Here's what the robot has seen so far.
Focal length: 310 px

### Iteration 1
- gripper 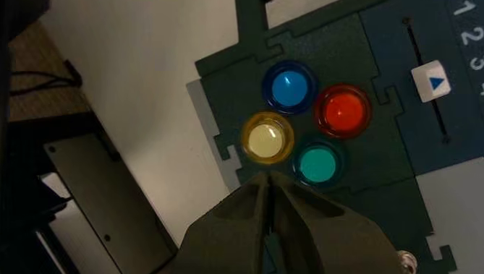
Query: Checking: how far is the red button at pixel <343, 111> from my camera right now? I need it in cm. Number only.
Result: 17.4

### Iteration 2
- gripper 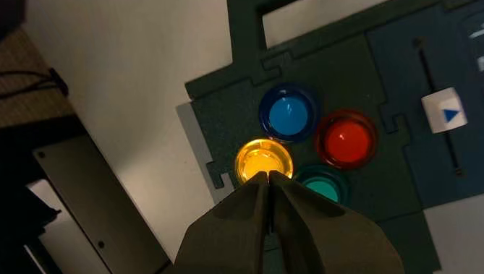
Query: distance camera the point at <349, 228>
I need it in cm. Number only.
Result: 6.7
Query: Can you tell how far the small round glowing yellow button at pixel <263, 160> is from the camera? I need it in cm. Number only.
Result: 17.5
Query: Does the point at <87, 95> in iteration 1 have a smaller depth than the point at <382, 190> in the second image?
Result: no
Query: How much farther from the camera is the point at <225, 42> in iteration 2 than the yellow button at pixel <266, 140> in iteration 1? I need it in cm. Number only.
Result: 7.1
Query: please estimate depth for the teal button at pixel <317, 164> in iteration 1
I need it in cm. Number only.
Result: 18.2
